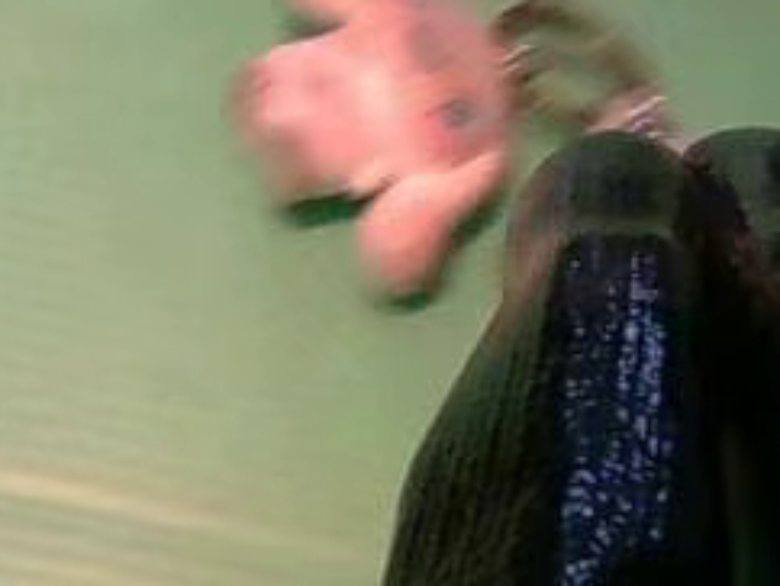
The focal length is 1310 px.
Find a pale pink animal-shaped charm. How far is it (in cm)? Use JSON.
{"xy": [381, 107], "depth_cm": 17.5}
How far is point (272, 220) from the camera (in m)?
0.171
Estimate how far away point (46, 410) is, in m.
0.150
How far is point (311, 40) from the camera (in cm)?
17.4
